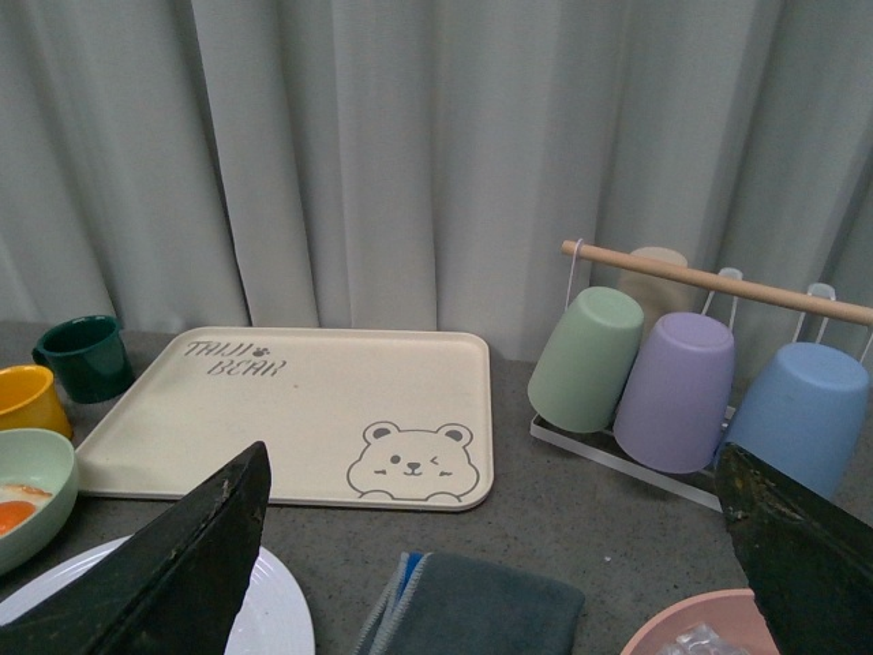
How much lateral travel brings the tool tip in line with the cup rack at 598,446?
About 5.3 in right.
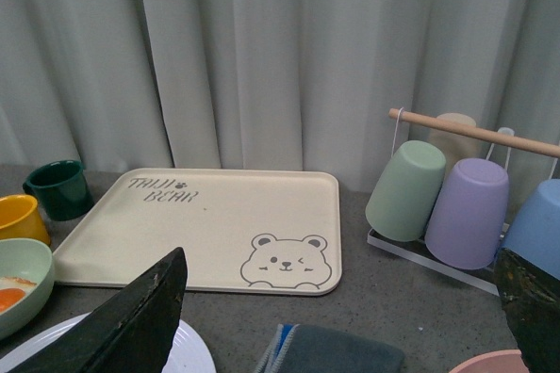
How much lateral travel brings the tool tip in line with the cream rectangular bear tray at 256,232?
About 2.9 in left.
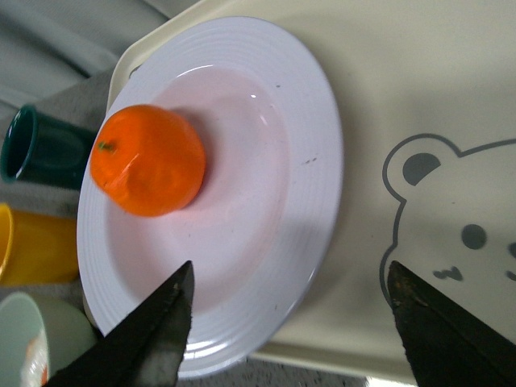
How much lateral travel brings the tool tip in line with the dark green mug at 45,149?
About 7.5 in left.
